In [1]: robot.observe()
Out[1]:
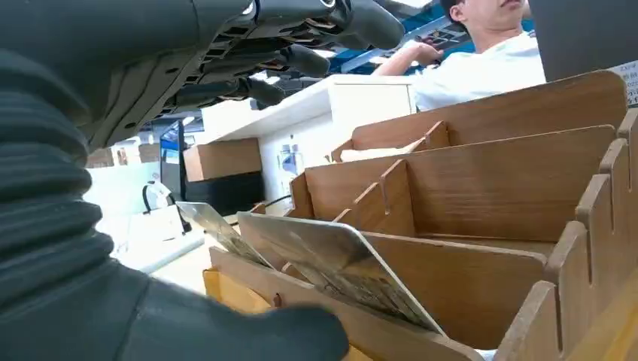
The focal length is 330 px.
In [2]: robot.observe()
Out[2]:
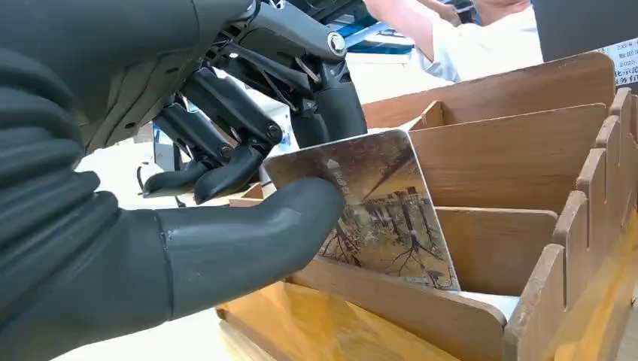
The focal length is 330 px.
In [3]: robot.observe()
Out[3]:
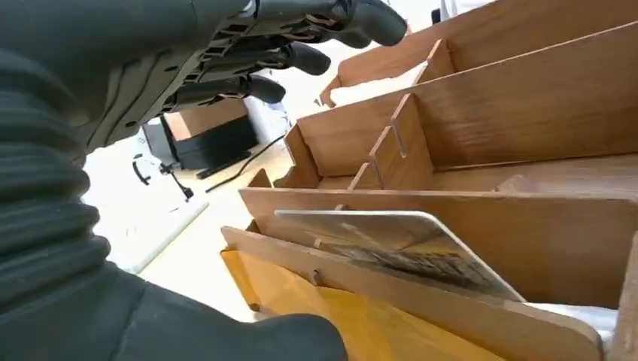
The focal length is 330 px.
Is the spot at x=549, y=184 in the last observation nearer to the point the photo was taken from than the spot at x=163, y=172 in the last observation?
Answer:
Yep
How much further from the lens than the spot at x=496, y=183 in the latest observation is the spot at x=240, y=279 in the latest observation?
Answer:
My estimate is 5.8 cm.
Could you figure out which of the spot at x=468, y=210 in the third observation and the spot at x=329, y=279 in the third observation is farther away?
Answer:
The spot at x=329, y=279 in the third observation is more distant.
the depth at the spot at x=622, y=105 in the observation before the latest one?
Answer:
The spot at x=622, y=105 in the observation before the latest one sits about 12.3 cm away.
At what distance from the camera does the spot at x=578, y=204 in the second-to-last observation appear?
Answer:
That's 9.1 cm.
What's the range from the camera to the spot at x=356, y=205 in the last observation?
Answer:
About 13.5 cm.
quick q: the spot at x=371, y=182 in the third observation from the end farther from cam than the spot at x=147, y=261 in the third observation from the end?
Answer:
Nope
